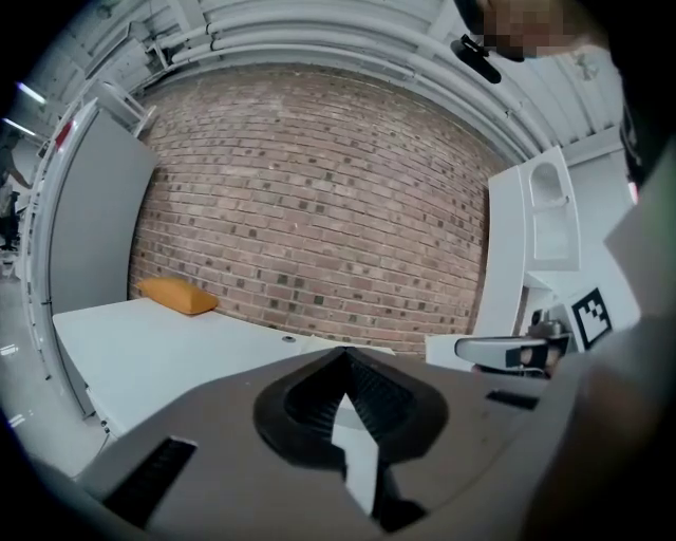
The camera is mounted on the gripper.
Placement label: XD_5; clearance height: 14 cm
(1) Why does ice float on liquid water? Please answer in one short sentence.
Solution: Ice floats because it is less dense than liquid water.
(2) How far into the scene is the point at (307, 180), counting from the camera?
Solution: 69.1 centimeters
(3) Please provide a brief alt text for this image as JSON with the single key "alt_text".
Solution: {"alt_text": "Wide-angle view from a gripper-mounted camera of an indoor workspace with a brick wall and a white table"}
(4) How far from the camera would you say the brick wall at (317, 211) is?
Solution: 70.1 centimeters
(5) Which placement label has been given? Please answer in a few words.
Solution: XD_5
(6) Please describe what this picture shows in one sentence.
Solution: A fisheye view past a dark gripper shows a white table with an orange cushion-like object on it, a brick wall behind, and white pipes overhead.
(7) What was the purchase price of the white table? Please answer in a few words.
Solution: The photo cannot show that.
(8) In terms of distance to the camera, which is greater: the point at (345, 207) or the point at (200, 328)?
Solution: the point at (345, 207)
(9) depth of the point at (283, 205)
Solution: 68.0 centimeters
